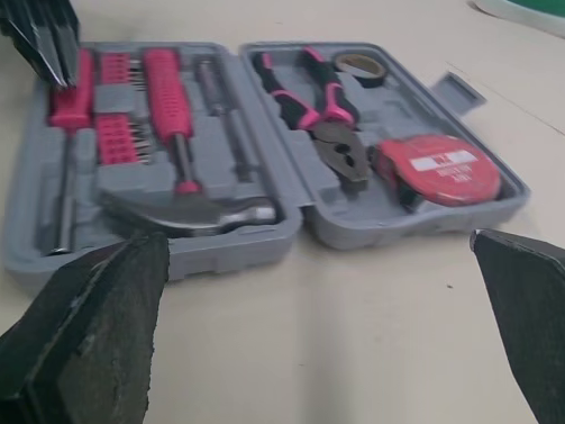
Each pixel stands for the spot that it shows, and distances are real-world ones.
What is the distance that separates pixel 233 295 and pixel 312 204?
0.06 m

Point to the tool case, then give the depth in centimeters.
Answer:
(416, 225), 21.3 centimeters

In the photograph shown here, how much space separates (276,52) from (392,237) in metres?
0.18

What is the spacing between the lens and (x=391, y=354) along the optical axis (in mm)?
181

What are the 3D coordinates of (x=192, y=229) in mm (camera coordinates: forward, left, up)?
(195, 40, -8)

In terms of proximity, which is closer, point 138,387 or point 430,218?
point 138,387

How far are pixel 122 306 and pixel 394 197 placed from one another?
7.29 inches

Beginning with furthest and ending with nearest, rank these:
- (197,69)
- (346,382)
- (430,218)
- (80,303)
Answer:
(197,69) → (430,218) → (346,382) → (80,303)

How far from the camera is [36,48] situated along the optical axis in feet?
0.74

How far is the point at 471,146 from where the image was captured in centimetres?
26.1

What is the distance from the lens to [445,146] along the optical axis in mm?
256

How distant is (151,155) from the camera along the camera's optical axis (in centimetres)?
23.0

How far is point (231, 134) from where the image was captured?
247mm

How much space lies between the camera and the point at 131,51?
0.30 metres

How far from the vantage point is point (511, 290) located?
0.273 feet

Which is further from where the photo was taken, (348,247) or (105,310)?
(348,247)

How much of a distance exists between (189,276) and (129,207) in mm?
41

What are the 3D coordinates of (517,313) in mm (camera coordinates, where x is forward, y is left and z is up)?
(81, -44, -19)
